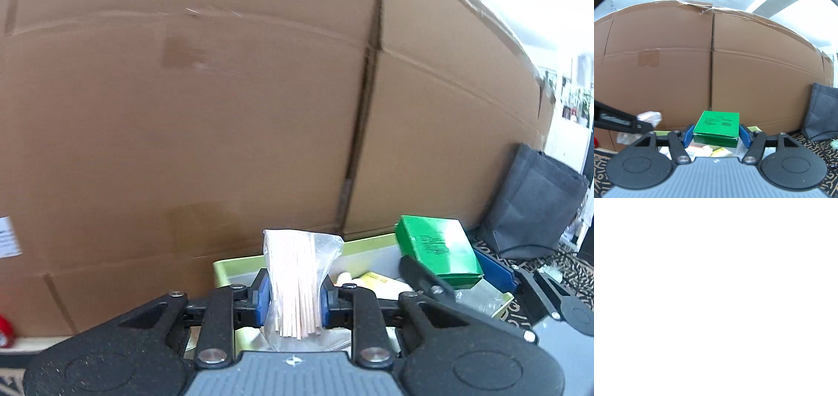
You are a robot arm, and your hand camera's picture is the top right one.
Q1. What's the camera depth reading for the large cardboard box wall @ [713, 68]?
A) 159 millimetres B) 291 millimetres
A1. B) 291 millimetres

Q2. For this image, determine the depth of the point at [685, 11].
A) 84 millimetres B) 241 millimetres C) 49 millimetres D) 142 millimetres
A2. B) 241 millimetres

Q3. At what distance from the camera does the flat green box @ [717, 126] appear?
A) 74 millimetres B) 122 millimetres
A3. B) 122 millimetres

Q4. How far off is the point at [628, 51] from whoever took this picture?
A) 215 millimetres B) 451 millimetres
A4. A) 215 millimetres

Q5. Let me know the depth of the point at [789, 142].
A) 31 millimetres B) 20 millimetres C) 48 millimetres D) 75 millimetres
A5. D) 75 millimetres

